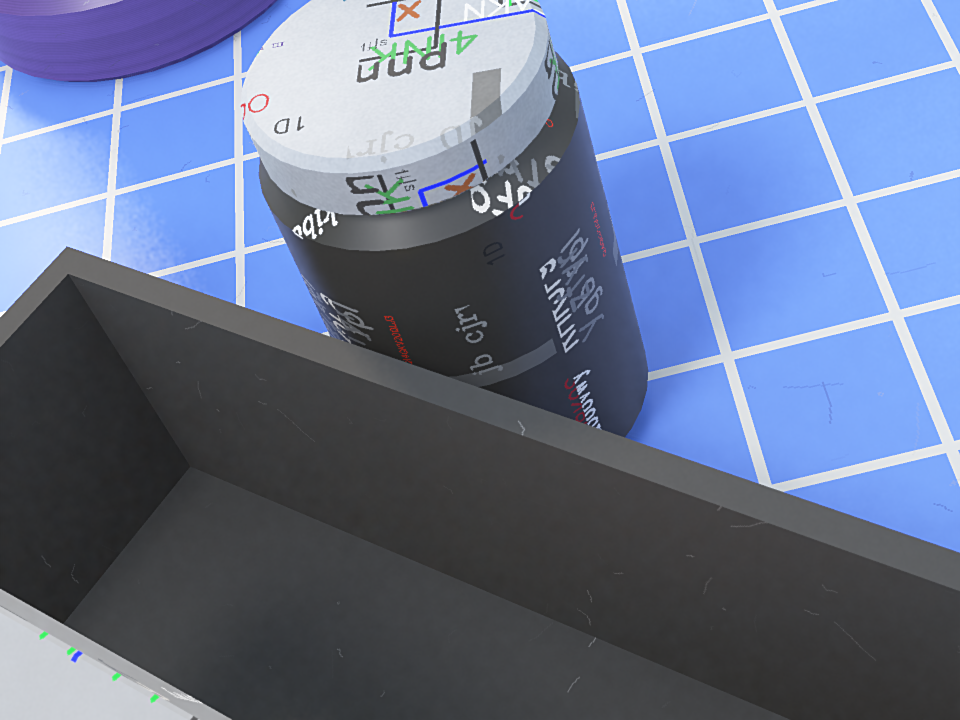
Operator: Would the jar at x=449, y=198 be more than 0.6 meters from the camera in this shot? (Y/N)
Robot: N
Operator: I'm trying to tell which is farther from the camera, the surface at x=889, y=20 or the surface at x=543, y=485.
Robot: surface at x=889, y=20
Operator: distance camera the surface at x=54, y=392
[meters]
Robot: 0.353
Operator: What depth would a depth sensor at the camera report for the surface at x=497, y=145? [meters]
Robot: 0.295
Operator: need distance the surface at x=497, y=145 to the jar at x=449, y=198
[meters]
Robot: 0.014
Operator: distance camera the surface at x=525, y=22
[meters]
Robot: 0.306
